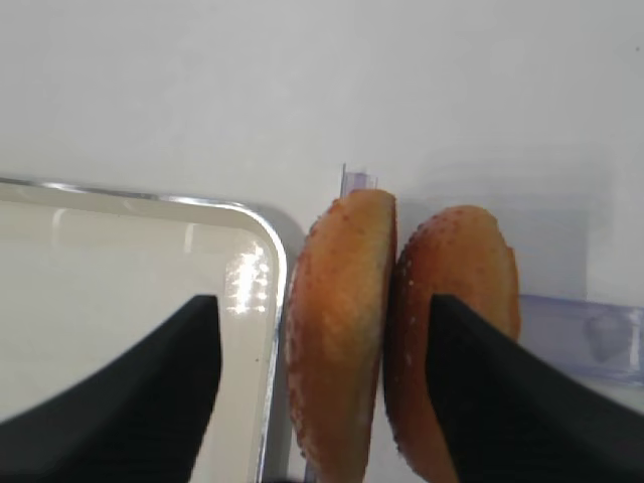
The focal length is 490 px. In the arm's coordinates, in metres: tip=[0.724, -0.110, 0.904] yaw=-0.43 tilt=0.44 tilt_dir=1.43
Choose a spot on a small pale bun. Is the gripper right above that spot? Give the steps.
Small pale bun: pixel (336, 311)
Going straight down, the gripper lands at: (323, 326)
Gap right in the image ~ 0.004 m
Gap up in the image ~ 0.004 m
Image right, in the arm's axes = (cos(yaw), sin(yaw)) = (cos(-0.43), sin(-0.43)) = (0.909, -0.417)
Image up, in the arm's axes = (-sin(yaw), cos(yaw)) = (0.417, 0.909)
Move = gap right * image right + gap up * image up = 0.004 * (0.909, -0.417) + 0.004 * (0.417, 0.909) = (0.005, 0.002) m
Target = tip + move = (0.724, -0.110) + (0.005, 0.002) = (0.729, -0.108) m
Length of the move = sqrt(0.005**2 + 0.002**2) = 0.005 m
Lined up (within 0.02 m)? 0.005 < 0.02, so yes
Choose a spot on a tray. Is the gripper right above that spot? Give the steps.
Tray: pixel (108, 261)
Going straight down, the gripper lands at: (323, 326)
Gap right in the image ~ -0.120 m
Gap up in the image ~ 0.012 m
Image right, in the arm's axes = (cos(yaw), sin(yaw)) = (cos(-0.43), sin(-0.43)) = (0.909, -0.417)
Image up, in the arm's axes = (-sin(yaw), cos(yaw)) = (0.417, 0.909)
Move = gap right * image right + gap up * image up = -0.120 * (0.909, -0.417) + 0.012 * (0.417, 0.909) = (-0.104, 0.061) m
Target = tip + move = (0.724, -0.110) + (-0.104, 0.061) = (0.620, -0.049) m
Length of the move = sqrt((-0.104)**2 + 0.061**2) = 0.121 m
Lined up (within 0.02 m)? 0.121 >= 0.02, so no
